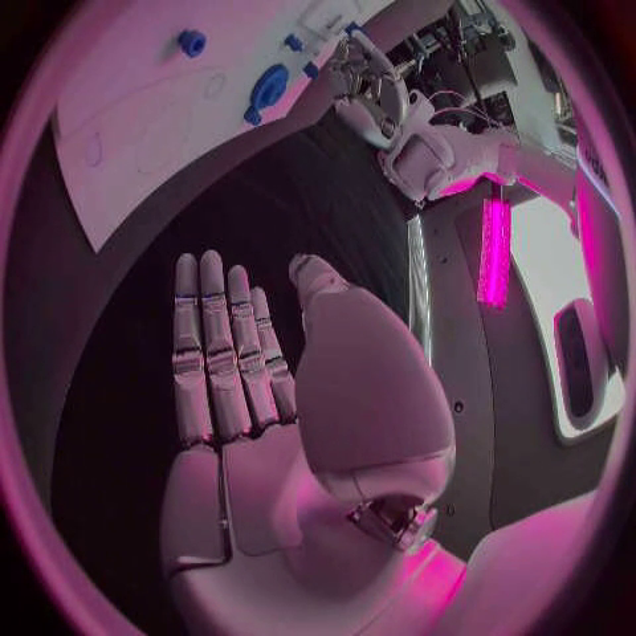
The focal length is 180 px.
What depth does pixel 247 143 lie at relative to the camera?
0.277 m

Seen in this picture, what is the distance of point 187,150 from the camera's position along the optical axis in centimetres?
13.4

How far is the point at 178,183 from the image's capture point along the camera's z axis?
17.8 cm

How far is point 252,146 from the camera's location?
0.304 meters

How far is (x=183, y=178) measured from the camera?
181 mm

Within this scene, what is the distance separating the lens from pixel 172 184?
168mm

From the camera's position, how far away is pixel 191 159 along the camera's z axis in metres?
0.152
